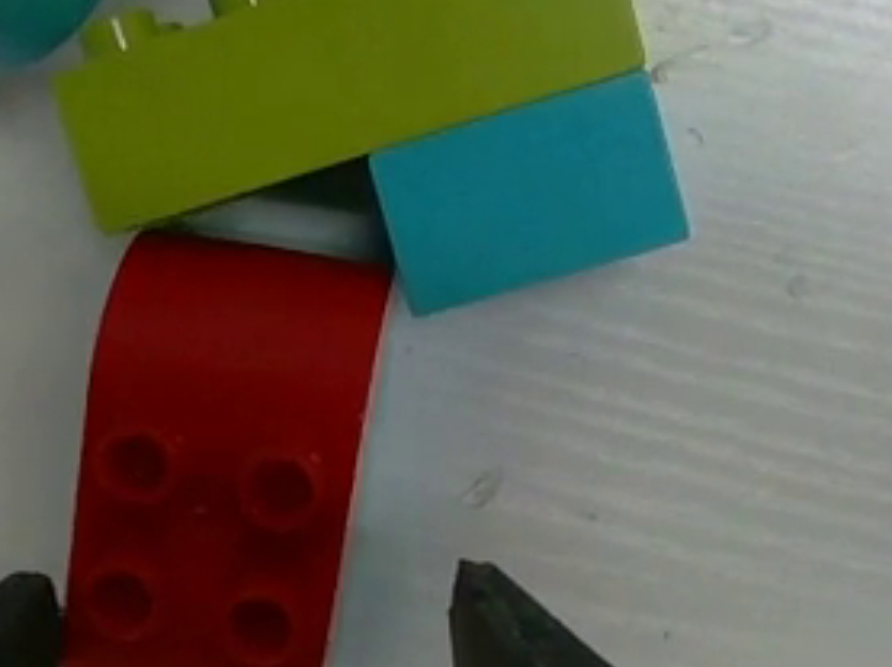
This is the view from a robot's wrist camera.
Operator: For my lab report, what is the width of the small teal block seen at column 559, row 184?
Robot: 1.9cm
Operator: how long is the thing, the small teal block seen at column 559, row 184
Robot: 3.1cm
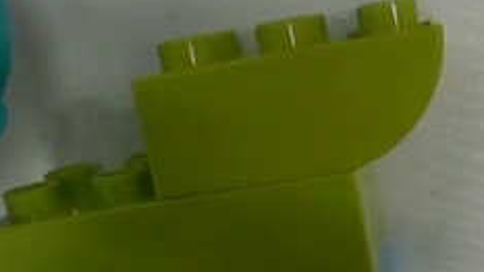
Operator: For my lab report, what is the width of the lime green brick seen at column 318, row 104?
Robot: 2.5cm
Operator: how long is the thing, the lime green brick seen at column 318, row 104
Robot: 4.6cm
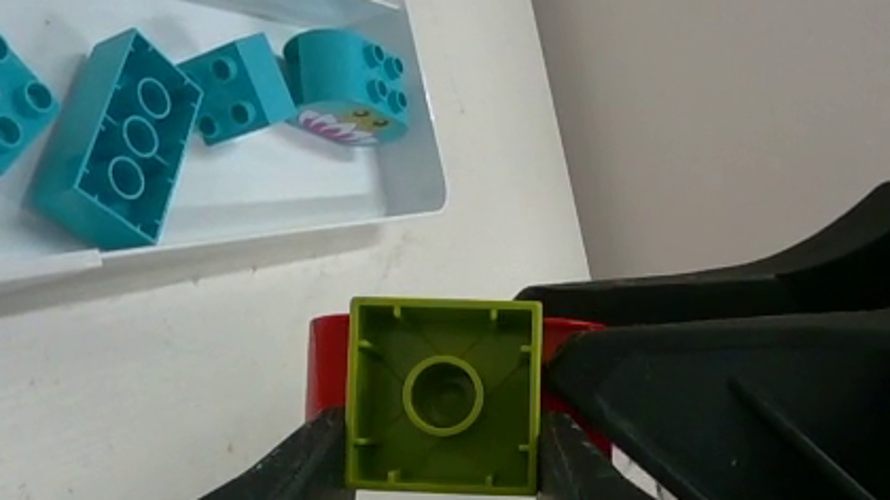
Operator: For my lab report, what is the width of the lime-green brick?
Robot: 3.2cm
